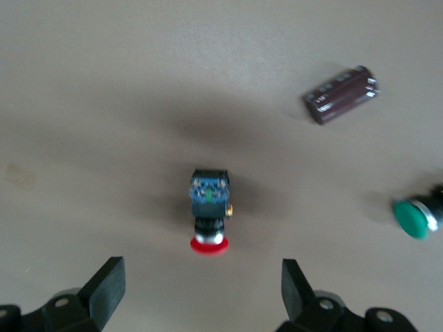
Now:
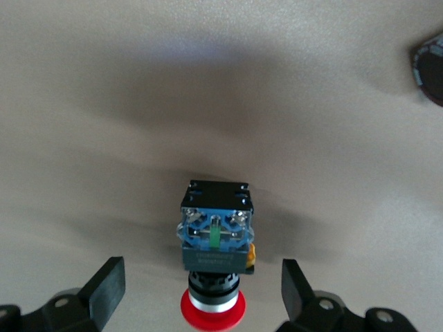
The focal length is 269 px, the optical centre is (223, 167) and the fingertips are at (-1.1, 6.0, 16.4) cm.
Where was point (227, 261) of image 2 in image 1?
[216, 210]
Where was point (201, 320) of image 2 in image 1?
[202, 249]
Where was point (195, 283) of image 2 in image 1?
[198, 225]
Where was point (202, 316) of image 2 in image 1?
[202, 247]
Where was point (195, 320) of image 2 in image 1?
[199, 249]
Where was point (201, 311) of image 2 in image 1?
[202, 243]
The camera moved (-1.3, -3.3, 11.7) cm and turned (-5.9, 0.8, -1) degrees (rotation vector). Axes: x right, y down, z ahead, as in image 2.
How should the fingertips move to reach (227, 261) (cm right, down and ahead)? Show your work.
Match in image 1: (216, 210)
Lens distortion: small
Without the rotation = (216, 210) rotated by (5.9, -0.8, 1) degrees = (212, 182)
Shift in y = 182 − 261 = -79 px
Pixels from centre = 182 − 167 = 15 px
Depth = (focal length × move down − pixels from centre × move ahead) / shift = (269 × (-3.3) − 15 × 11.7) / (-79) = (-887.7 − 175.5) / (-79) = -1063.2 / (-79) = 13.5 cm
Right of the camera = (x − centre x) × depth / focal length = (227 − 223) × 13.5 / 269 = 0.2 cm
Down from the camera = (y − centre y) × depth / focal length = (261 − 167) × 13.5 / 269 = 4.7 cm
From the fingertips = (right, down, depth) − fingertips = (0.2, 4.7, 13.5) − (-1.1, 6.0, 16.4) = (1.3, -1.3, -2.9) cm
Between the fingers? maybe
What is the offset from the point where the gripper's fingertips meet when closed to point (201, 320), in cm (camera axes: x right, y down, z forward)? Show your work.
Match in image 1: (202, 249)
Lens distortion: small
Without the rotation = (202, 249) rotated by (5.9, -0.8, 1) degrees = (198, 219)
Shift in y = 219 − 320 = -101 px
Pixels from centre = 219 − 167 = 52 px
Depth = (focal length × move down − pixels from centre × move ahead) / shift = (269 × (-3.3) − 52 × 11.7) / (-101) = (-887.7 − 608.4) / (-101) = -1496.1 / (-101) = 14.8 cm
Right of the camera = (x − centre x) × depth / focal length = (201 − 223) × 14.8 / 269 = -1.2 cm
Down from the camera = (y − centre y) × depth / focal length = (320 − 167) × 14.8 / 269 = 8.4 cm
From the fingertips = (right, down, depth) − fingertips = (-1.2, 8.4, 14.8) − (-1.1, 6.0, 16.4) = (-0.1, 2.4, -1.6) cm
Between the fingers? no
